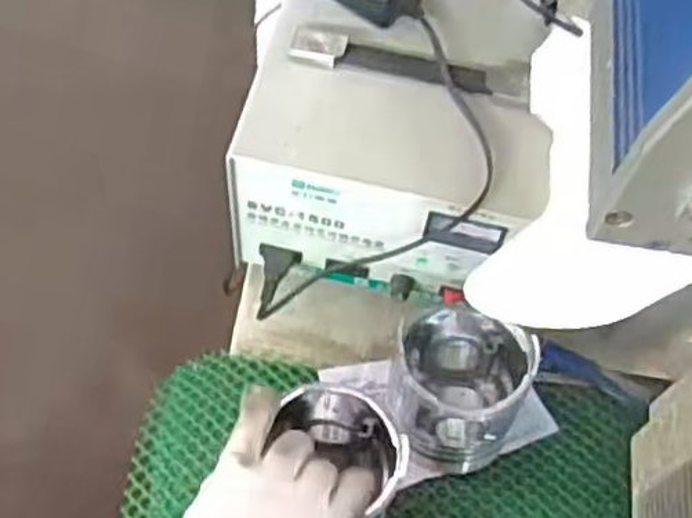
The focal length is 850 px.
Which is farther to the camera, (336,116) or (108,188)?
(108,188)

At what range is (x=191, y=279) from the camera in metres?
1.31

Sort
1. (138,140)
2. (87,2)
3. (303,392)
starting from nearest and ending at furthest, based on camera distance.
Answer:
(303,392), (138,140), (87,2)

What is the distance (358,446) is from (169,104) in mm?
865

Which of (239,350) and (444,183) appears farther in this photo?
(239,350)

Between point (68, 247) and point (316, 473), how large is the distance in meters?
0.96

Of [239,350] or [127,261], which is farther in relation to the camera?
[127,261]

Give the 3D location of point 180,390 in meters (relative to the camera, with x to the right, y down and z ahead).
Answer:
(-0.119, 0.095, 0.606)

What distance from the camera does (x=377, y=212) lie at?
568 mm

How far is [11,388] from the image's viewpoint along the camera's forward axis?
132.1cm

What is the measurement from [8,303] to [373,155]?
3.206 ft

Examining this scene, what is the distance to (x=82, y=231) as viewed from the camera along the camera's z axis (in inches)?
51.92

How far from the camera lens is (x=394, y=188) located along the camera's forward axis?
55.1 cm

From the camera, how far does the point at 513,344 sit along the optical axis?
1.905 feet

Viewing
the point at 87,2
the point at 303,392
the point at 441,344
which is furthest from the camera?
the point at 87,2

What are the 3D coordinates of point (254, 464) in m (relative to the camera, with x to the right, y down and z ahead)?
(-0.049, 0.111, 0.455)

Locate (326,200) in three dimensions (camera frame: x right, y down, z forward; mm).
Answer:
(-13, -38, 565)

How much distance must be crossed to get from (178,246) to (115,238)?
102mm

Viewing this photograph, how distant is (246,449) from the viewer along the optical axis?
45.8 centimetres

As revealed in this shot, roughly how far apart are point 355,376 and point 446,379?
6.7 centimetres

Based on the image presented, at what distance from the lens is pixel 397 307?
65.5cm

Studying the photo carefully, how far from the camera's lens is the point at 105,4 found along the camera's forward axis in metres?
2.15

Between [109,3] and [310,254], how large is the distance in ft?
5.73
